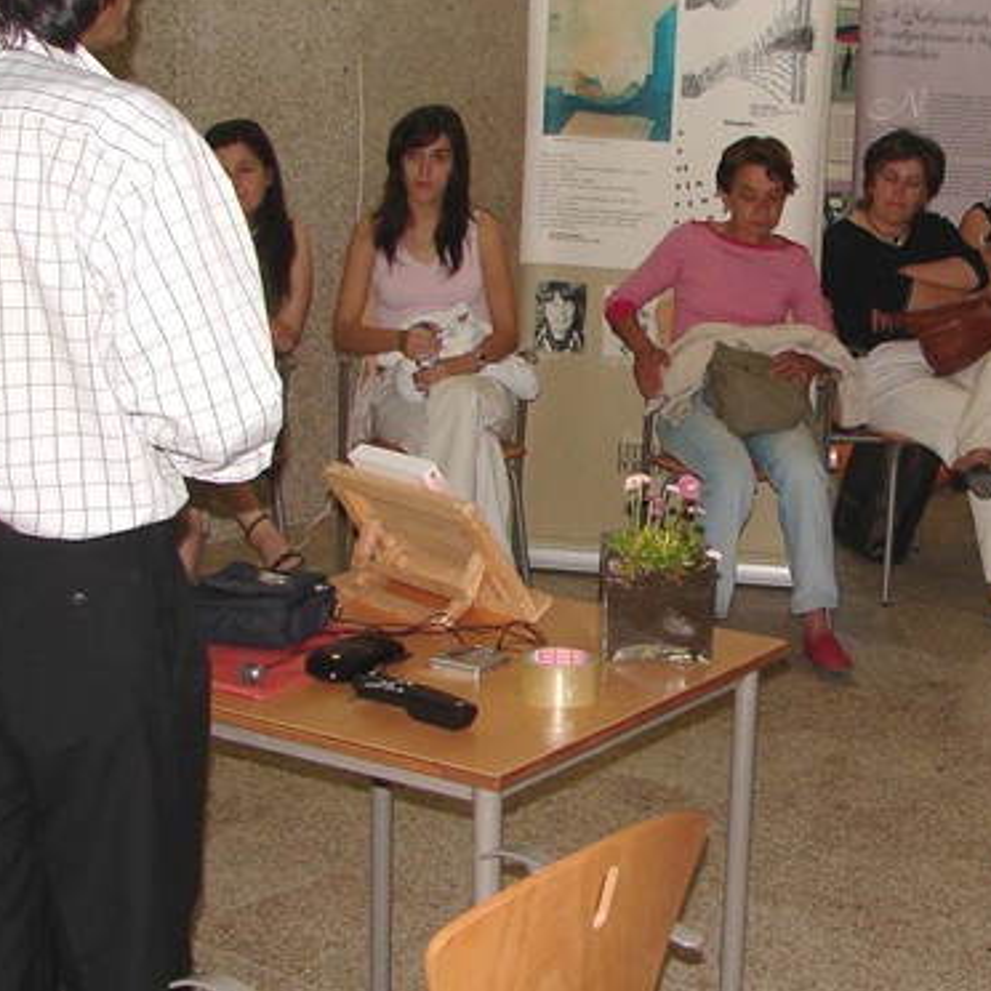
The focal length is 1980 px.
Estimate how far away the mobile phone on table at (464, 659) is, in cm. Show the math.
Edges: (434, 655), (503, 665)
Actual size ≈ 9.4 cm
Size in pixels = √((503 − 434)² + (665 − 655)²) = 70 px
Distance = focal length × actual size / size in pixels = 1980 × 9.4 / 70 = 265.9 cm
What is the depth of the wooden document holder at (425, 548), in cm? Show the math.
Edges: (339, 600), (550, 600)
Actual size ≈ 30.2 cm
Size in pixels = 550 − 339 = 211 px
Distance = focal length × actual size / size in pixels = 1980 × 30.2 / 211 = 283.4 cm
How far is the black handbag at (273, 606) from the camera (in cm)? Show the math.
Edges: (196, 601), (334, 613)
Actual size ≈ 18.7 cm
Size in pixels = √((334 − 196)² + (613 − 601)²) = 139 px
Distance = focal length × actual size / size in pixels = 1980 × 18.7 / 139 = 266.4 cm
